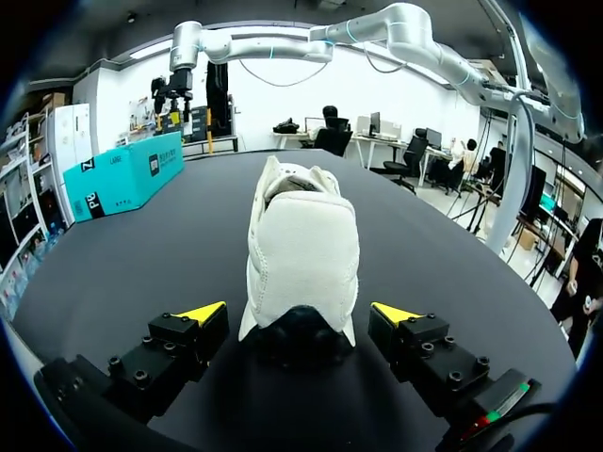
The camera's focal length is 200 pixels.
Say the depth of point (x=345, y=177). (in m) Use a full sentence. The distance from the camera to point (x=345, y=177) is 0.550 meters.
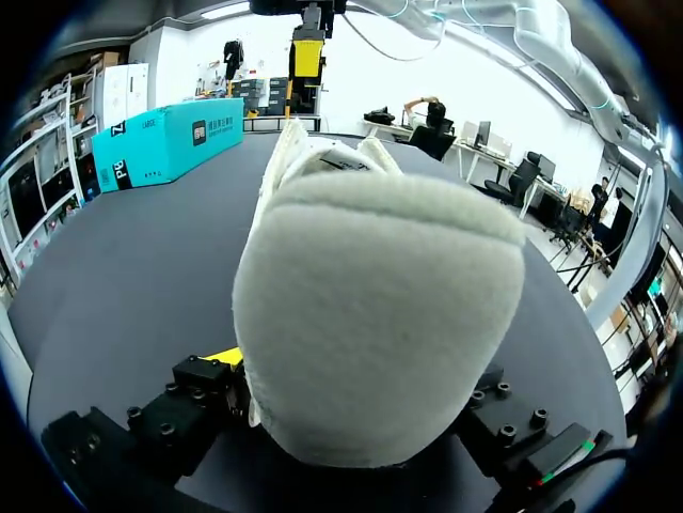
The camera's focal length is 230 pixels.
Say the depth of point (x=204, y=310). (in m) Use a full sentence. The distance from the camera to point (x=204, y=310) is 0.142 meters.
